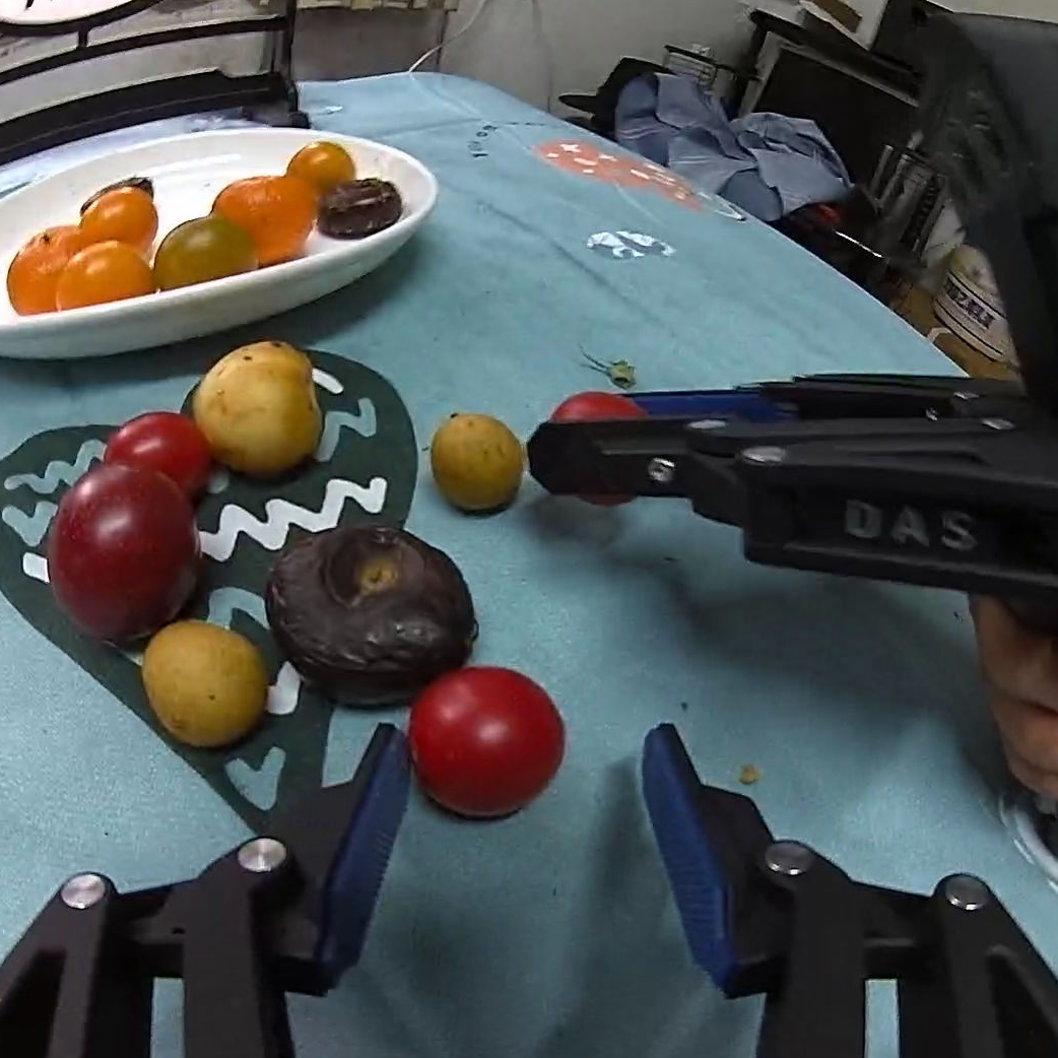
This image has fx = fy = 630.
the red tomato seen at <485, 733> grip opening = 1.2 in
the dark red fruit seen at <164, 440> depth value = 5.6 in
